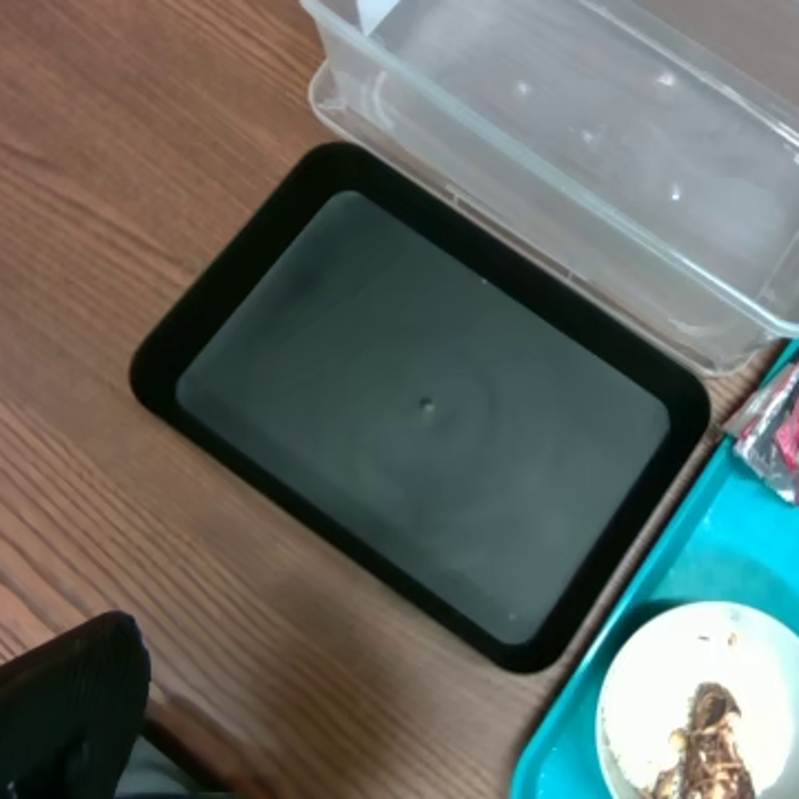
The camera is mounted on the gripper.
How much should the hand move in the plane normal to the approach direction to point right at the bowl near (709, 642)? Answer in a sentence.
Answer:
You'd move 11.6 cm right and 21.3 cm down.
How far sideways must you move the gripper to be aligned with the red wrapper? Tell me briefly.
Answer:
Around 16.6 cm right.
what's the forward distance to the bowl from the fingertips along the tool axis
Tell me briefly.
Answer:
Close to 21.8 cm.
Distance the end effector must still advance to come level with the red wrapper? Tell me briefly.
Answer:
Around 28.7 cm to go.
